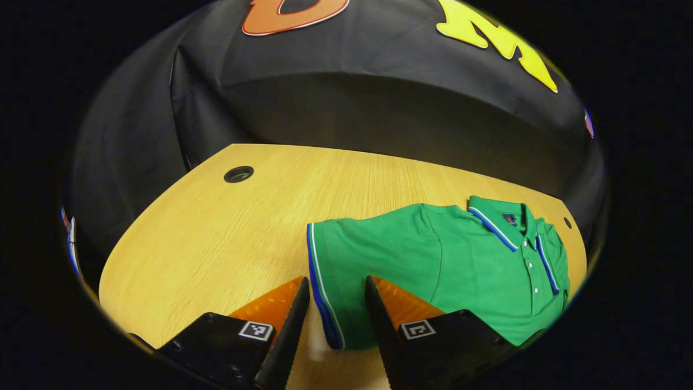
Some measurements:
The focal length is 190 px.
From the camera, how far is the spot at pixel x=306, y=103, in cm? 29.8 centimetres
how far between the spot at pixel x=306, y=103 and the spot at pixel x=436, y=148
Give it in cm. 26.3 centimetres
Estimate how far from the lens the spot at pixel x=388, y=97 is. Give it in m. 0.267 metres
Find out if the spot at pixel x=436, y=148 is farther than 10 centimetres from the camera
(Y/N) Y
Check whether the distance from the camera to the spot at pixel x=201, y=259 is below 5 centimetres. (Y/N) N
